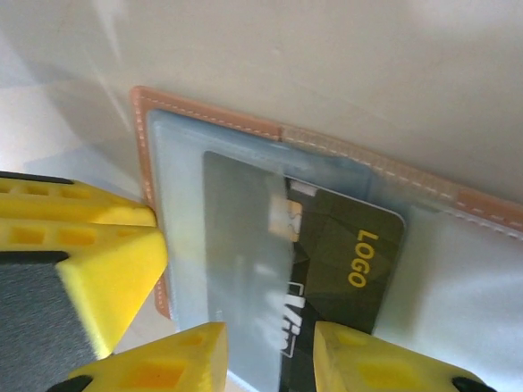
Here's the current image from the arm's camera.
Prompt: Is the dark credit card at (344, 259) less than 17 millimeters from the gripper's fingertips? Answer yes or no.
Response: No.

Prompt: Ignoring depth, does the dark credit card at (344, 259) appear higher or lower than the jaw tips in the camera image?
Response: Higher.

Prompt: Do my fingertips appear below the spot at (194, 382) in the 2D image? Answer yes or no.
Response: No.

